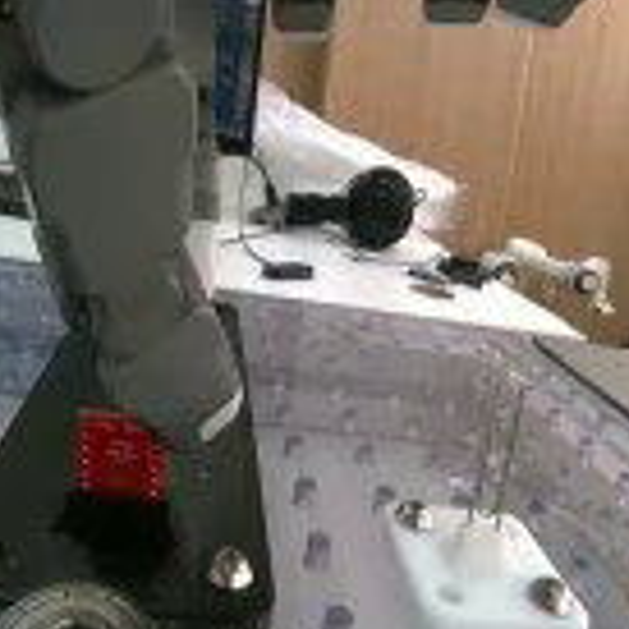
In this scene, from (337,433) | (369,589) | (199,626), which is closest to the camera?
(199,626)

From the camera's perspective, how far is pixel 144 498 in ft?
0.468

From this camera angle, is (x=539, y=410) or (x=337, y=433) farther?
(x=539, y=410)

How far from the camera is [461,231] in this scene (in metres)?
2.728

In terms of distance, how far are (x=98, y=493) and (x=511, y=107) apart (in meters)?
2.764

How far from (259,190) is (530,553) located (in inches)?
41.26

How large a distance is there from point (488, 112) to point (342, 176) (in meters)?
1.776

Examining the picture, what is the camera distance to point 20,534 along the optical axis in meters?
0.135

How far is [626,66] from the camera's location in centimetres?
274.4

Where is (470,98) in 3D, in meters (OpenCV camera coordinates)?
(0.653, -0.684, 2.614)

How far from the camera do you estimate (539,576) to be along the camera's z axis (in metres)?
0.154

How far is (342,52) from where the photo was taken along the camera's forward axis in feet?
8.100

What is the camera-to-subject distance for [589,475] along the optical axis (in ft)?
0.772

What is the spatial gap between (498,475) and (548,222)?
279.4 cm

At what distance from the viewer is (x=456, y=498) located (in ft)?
0.661

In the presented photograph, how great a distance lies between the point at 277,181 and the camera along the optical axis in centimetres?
106.5

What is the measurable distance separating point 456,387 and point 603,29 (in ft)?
9.310

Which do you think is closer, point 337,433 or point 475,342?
point 337,433

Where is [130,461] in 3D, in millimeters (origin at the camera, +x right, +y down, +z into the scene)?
(-40, 24, 137)

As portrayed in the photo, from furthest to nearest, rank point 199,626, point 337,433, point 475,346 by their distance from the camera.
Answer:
point 475,346, point 337,433, point 199,626

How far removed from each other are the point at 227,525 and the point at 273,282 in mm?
558

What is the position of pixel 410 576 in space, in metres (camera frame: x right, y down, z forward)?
(0.022, 0.046, 0.153)

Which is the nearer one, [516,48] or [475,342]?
[475,342]
